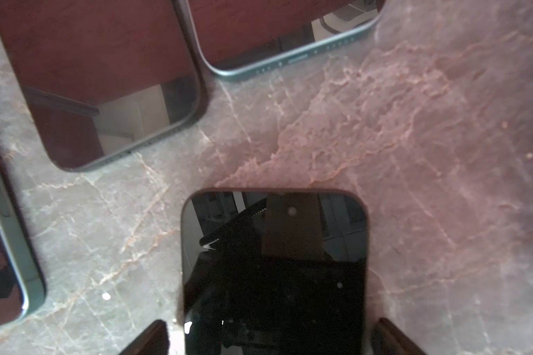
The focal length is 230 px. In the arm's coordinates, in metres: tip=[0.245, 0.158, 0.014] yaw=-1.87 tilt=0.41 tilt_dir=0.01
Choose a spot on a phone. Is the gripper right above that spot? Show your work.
Phone: at (102, 58)
Where the gripper would land: (266, 327)
Error right in the picture ~ -0.064 m
Error up in the picture ~ 0.103 m
Picture right, in the arm's axes = (cos(yaw), sin(yaw)) = (cos(-1.87), sin(-1.87)) = (-0.295, -0.956)
Picture up, in the arm's axes = (-sin(yaw), cos(yaw)) = (0.956, -0.295)
Move = error right * picture right + error up * picture up = -0.064 * (-0.295, -0.956) + 0.103 * (0.956, -0.295) = (0.117, 0.031) m
Goal = tip + move = (0.245, 0.158) + (0.117, 0.031) = (0.362, 0.189) m
Length of the move = sqrt(0.117**2 + 0.031**2) = 0.121 m
Lined up (within 0.02 m)? 0.121 >= 0.02, so no
